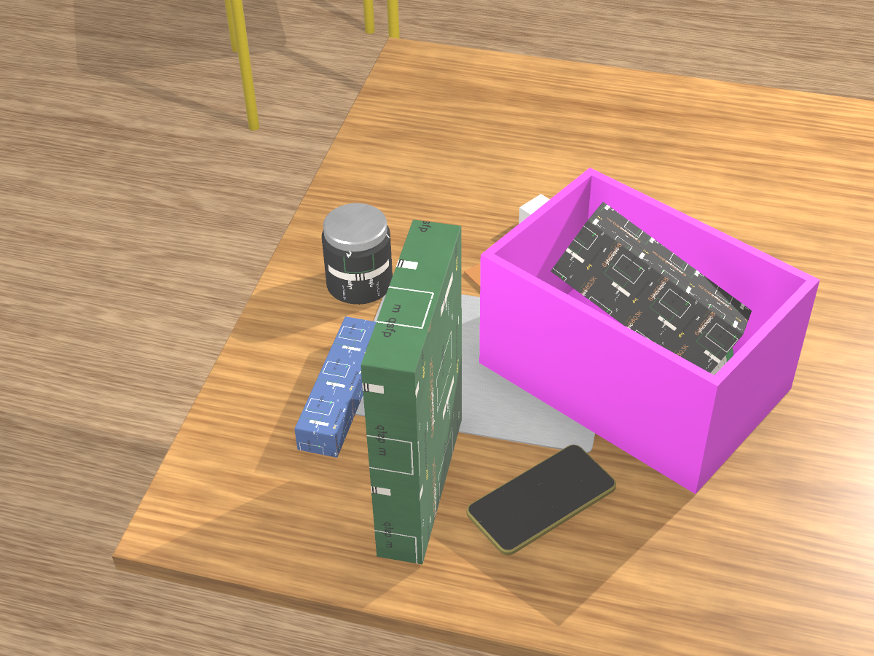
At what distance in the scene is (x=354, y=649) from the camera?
2233mm

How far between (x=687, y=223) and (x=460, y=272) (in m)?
0.297

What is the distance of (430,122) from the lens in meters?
1.857

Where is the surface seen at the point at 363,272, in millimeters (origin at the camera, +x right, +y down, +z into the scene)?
(-88, -67, 1541)

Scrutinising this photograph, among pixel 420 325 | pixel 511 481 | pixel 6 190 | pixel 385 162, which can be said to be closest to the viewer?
pixel 420 325

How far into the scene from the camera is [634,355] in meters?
1.309

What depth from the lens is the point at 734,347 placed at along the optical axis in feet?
4.872

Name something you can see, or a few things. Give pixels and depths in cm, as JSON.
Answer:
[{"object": "jar", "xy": [357, 254], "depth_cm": 152.3}]

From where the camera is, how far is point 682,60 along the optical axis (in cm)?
352.1

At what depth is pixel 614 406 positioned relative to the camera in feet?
4.528

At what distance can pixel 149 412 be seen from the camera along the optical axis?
263.2 cm

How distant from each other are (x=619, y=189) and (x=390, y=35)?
6.148ft

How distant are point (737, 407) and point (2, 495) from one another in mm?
1647

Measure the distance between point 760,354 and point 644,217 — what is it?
23.7cm

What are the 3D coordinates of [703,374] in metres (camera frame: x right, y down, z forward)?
(0.262, 0.045, 1.261)

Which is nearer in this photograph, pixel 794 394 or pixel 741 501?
pixel 741 501

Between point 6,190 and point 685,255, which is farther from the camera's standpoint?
point 6,190

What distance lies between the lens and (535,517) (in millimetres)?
1341
